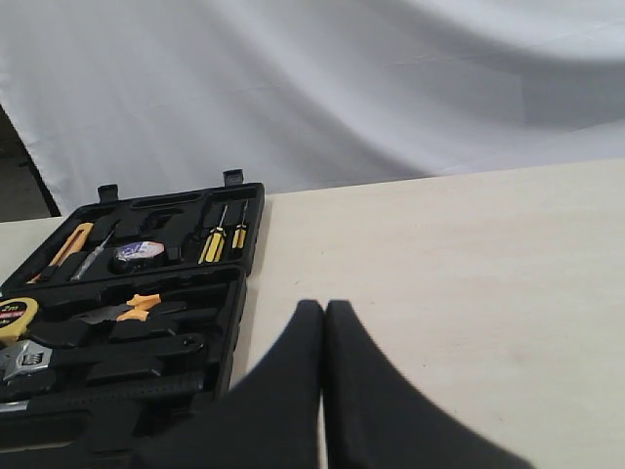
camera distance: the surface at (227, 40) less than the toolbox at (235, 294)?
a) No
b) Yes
a) No
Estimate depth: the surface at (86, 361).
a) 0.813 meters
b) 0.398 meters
b) 0.398 meters
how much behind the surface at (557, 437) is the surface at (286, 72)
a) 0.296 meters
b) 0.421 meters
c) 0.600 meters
b) 0.421 meters
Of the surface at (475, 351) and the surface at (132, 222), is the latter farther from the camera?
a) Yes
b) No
a) Yes
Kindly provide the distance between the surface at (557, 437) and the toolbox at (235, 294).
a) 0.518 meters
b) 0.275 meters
b) 0.275 meters
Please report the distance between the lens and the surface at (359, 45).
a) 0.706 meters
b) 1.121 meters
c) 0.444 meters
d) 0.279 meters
a) 0.706 meters
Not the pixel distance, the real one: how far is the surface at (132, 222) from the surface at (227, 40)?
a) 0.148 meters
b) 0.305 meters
b) 0.305 meters
